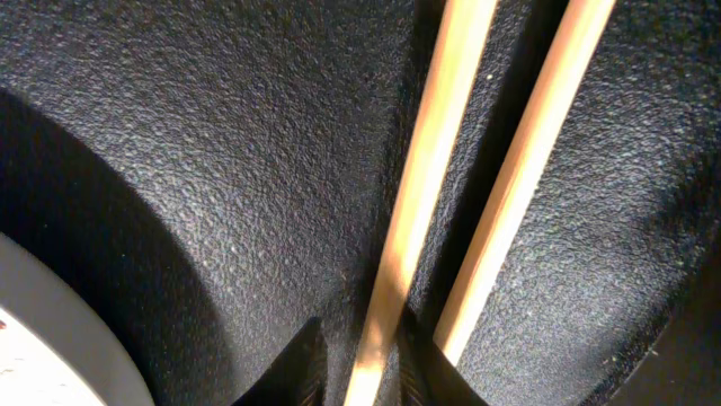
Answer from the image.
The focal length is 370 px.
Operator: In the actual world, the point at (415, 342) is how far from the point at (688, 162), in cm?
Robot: ~6.5cm
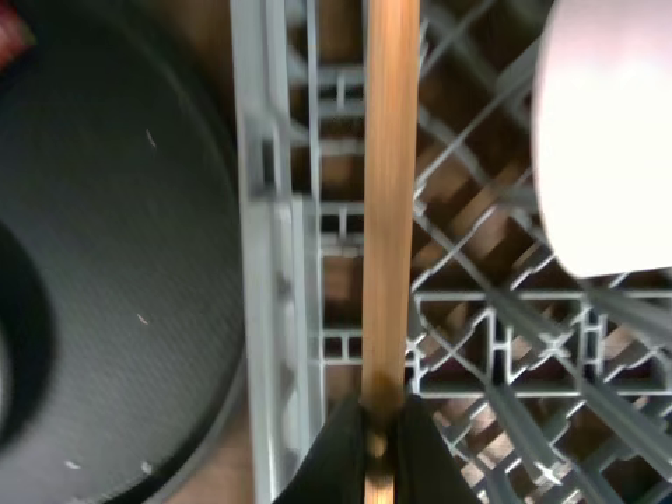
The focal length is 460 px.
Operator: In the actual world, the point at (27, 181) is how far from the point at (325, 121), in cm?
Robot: ~17.7cm
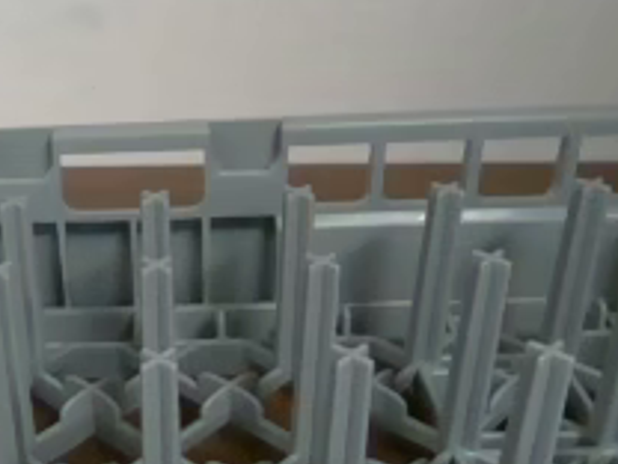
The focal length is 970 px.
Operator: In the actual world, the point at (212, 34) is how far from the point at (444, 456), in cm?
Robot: ~32.7cm
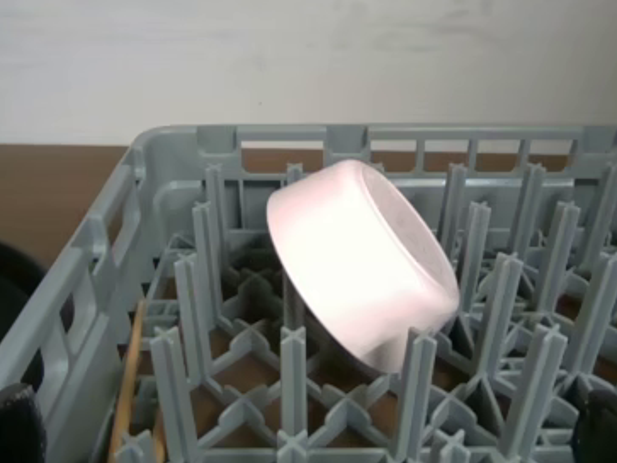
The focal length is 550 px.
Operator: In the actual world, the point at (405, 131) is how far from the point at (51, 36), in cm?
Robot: ~40.6cm
